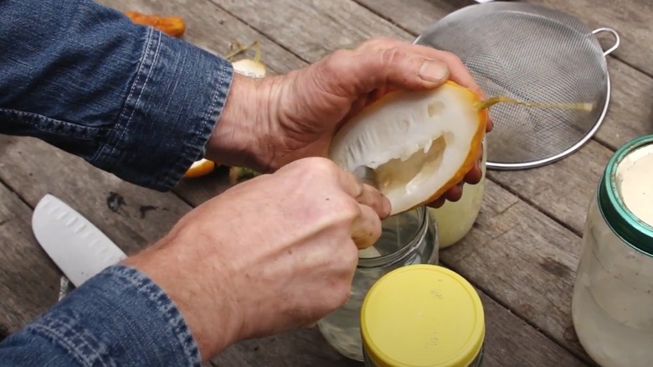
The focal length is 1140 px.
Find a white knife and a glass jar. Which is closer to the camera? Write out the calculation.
White knife: at (72, 240), depth ≈ 90.6 cm
Glass jar: at (376, 264), depth ≈ 77.5 cm
Depths: 77.5 < 90.6
Closer to the camera: glass jar
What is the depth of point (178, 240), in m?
0.665
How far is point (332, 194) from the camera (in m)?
0.681
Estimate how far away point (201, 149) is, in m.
0.829
